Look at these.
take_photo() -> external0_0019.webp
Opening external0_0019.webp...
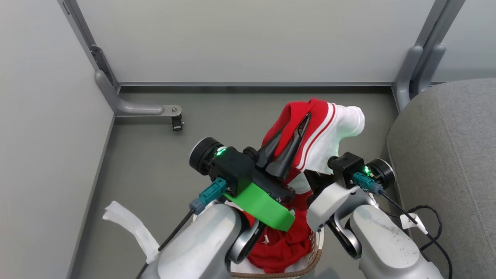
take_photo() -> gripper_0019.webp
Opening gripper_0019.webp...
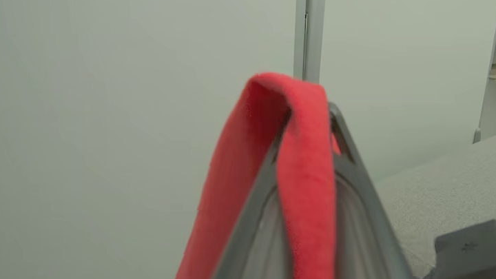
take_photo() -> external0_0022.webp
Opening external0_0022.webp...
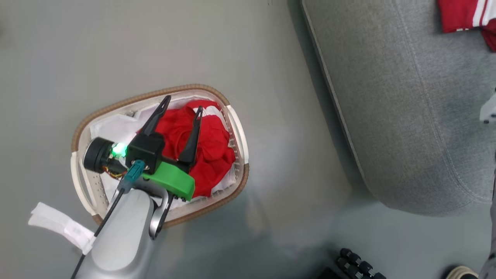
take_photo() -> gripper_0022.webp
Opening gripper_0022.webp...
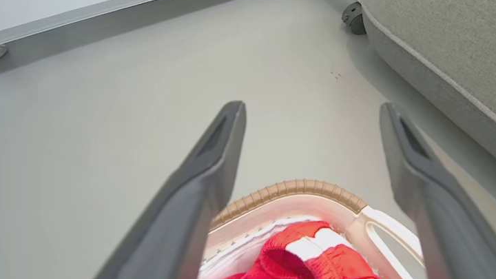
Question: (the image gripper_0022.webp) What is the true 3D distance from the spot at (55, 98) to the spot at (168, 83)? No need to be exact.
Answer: approx. 0.15 m

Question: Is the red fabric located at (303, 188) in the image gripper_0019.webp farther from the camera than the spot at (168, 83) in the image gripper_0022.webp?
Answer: nope

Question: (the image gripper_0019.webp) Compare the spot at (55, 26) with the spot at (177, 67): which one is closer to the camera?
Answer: the spot at (55, 26)

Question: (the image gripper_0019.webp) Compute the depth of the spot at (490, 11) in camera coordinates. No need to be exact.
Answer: approx. 1.11 m

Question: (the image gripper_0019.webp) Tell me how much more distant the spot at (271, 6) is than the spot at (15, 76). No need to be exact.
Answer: approx. 0.16 m

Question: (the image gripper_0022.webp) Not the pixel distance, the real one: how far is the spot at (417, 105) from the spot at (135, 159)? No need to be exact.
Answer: approx. 0.42 m

